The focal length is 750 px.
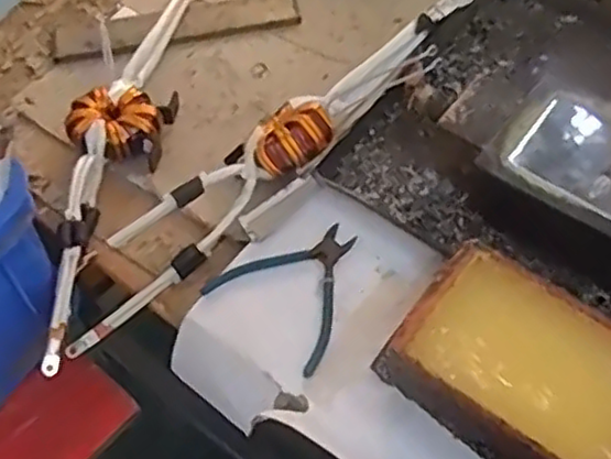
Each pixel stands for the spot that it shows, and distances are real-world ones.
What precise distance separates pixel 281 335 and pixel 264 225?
4.68 inches

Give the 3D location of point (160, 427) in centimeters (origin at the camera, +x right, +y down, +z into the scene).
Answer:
(-25.4, 34.5, 134.2)

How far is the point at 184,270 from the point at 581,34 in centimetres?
54.2

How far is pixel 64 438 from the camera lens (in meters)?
0.711

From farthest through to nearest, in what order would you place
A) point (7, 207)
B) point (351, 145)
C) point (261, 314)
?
point (351, 145) > point (261, 314) > point (7, 207)

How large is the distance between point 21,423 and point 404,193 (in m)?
0.425

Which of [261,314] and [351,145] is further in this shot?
[351,145]

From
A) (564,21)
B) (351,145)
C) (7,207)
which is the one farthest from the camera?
(564,21)

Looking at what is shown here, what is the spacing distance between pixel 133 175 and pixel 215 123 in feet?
0.367

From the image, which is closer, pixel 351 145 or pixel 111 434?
pixel 111 434

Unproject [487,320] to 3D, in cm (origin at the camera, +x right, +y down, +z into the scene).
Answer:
(14.5, 7.2, 60.7)

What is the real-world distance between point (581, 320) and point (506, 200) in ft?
0.505

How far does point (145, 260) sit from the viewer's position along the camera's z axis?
2.494 feet

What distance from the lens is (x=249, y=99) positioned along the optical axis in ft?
2.860

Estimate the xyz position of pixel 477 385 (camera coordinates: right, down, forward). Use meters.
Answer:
(0.129, 0.116, 0.572)

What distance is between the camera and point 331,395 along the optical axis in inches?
24.97

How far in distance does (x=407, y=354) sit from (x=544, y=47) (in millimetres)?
462

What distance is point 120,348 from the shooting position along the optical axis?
1.323 m

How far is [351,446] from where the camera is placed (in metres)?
0.612

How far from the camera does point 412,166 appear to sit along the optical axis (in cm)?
77.0

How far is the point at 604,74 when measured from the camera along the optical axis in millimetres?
831

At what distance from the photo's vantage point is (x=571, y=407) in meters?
0.561

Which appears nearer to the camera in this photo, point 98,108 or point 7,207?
point 7,207
